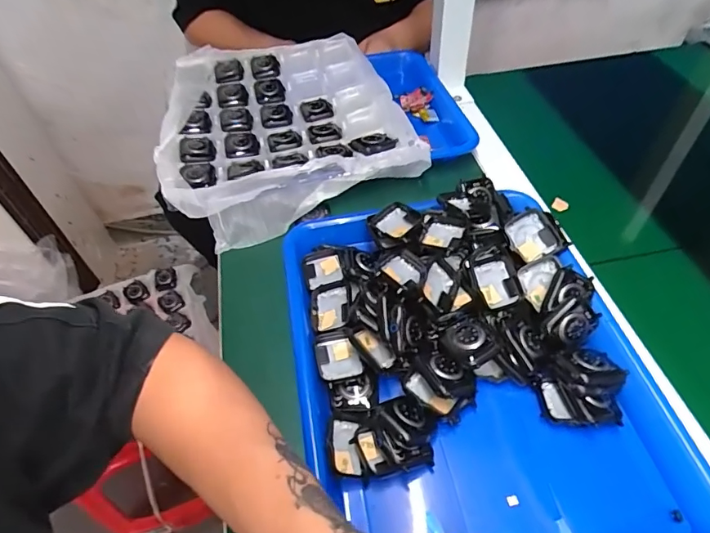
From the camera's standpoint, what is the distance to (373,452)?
0.327 metres

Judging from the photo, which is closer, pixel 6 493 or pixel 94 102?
pixel 6 493

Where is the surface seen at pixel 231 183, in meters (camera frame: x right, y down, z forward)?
(-0.123, -0.083, 0.469)

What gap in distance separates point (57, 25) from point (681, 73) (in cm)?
123.4

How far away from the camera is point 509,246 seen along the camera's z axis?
1.295 feet

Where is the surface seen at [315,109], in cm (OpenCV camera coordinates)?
(-4.9, -19.5, 58.2)

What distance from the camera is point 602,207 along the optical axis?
921 mm

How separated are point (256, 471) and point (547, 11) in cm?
131.2

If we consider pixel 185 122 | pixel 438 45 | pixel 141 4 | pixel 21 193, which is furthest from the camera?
pixel 21 193

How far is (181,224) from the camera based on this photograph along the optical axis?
996 millimetres

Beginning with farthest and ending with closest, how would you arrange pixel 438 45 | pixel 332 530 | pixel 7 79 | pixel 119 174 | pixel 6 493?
pixel 119 174
pixel 7 79
pixel 438 45
pixel 6 493
pixel 332 530

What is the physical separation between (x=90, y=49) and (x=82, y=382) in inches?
41.47

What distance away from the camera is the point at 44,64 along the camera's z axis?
1.120 meters

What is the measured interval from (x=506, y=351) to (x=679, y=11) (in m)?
1.329

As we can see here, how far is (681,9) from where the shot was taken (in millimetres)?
1199

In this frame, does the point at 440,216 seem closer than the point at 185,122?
Yes

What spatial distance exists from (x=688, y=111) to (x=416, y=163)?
0.562 m

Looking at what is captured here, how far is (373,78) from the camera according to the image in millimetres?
595

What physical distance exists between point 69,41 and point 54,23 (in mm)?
45

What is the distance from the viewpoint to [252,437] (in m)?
0.282

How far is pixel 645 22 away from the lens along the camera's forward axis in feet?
4.050

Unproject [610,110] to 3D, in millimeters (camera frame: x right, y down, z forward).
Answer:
(423, -258, 778)

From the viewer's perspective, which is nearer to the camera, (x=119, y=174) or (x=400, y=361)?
(x=400, y=361)
